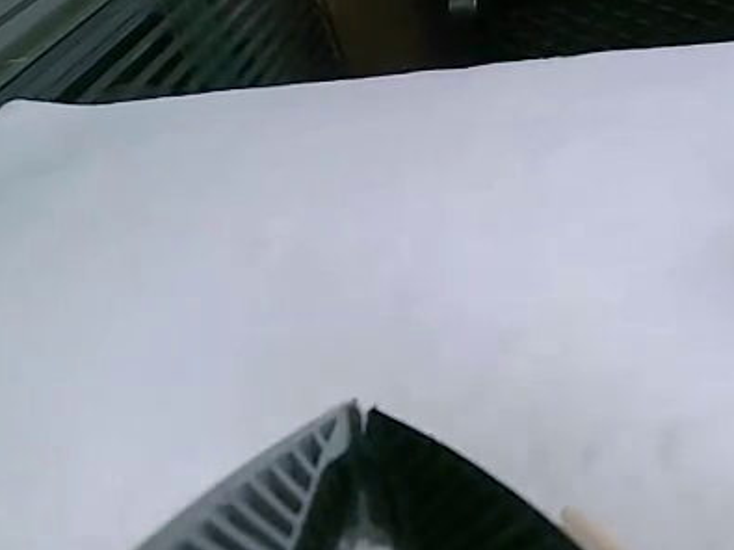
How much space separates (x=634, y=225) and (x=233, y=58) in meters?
0.817

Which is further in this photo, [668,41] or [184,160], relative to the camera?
[668,41]

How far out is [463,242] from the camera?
359mm

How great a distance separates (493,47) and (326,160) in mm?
436

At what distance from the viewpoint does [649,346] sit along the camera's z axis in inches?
11.16

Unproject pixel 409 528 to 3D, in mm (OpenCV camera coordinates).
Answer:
(6, 33, 108)

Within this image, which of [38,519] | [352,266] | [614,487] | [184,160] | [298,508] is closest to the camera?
[298,508]

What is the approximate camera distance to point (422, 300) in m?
0.336

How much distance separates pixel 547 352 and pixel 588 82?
201 mm

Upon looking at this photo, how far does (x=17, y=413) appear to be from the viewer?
0.351m

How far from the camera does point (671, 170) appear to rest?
359 mm

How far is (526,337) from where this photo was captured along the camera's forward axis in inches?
11.96

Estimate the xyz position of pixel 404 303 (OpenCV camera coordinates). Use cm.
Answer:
(1.5, 1.2, 33.7)

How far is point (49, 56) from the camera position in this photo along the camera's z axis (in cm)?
79.0

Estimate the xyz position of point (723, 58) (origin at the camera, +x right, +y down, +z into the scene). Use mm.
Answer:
(182, -111, 421)

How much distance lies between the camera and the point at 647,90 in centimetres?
41.6

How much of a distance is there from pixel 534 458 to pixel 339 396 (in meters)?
0.078

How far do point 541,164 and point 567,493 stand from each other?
185 mm

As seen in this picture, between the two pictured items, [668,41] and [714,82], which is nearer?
[714,82]

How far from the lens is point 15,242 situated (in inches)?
18.47

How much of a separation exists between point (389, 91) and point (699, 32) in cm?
35.8

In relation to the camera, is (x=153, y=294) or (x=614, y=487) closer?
(x=614, y=487)

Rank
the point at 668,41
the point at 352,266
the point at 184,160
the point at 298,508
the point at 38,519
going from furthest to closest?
the point at 668,41 > the point at 184,160 > the point at 352,266 > the point at 38,519 > the point at 298,508
